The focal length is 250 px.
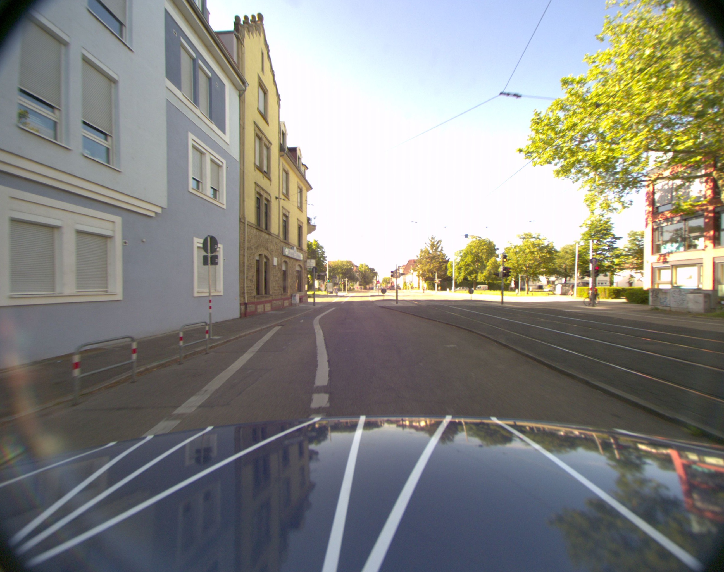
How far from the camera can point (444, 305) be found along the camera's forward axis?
20.0m

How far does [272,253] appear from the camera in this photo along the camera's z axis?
654 inches

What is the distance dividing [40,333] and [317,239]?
60563 mm

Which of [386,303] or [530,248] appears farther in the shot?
[530,248]

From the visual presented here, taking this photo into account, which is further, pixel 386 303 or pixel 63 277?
pixel 386 303

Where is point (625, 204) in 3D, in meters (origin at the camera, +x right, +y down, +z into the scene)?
(17.77, -5.71, 17.22)

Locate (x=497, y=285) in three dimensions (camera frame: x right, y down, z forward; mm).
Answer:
(39423, -1100, 74534)

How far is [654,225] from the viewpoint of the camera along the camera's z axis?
65.4 feet

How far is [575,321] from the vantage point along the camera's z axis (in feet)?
36.7

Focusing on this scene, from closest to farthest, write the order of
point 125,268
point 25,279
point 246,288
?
1. point 25,279
2. point 125,268
3. point 246,288

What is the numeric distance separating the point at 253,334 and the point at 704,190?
28833mm

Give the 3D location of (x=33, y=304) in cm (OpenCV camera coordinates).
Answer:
(-673, 32, 519)

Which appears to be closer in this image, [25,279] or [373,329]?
[25,279]

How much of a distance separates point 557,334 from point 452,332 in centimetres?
313

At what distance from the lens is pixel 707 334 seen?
8679 mm

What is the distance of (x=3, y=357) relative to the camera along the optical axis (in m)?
4.83

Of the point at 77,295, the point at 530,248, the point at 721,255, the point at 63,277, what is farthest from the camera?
the point at 530,248

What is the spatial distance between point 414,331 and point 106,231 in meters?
9.44

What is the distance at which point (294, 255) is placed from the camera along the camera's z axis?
20.5 metres

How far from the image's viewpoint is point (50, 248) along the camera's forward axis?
5.62 metres

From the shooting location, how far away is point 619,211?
60.7 feet

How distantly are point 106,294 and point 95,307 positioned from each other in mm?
471

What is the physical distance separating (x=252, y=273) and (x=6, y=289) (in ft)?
30.4
